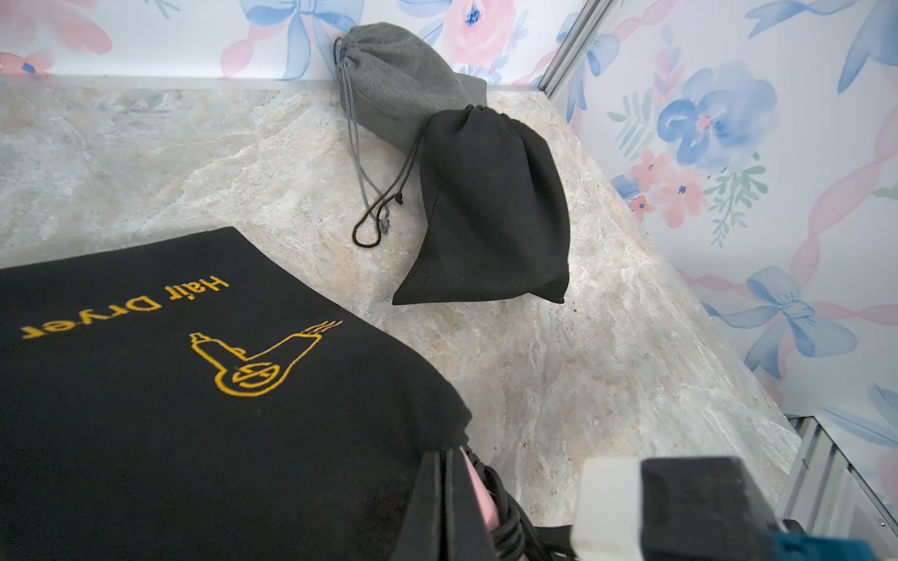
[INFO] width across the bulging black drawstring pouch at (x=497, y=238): 0.137m.
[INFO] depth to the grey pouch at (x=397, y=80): 0.351m.
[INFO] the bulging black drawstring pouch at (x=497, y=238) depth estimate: 0.287m.
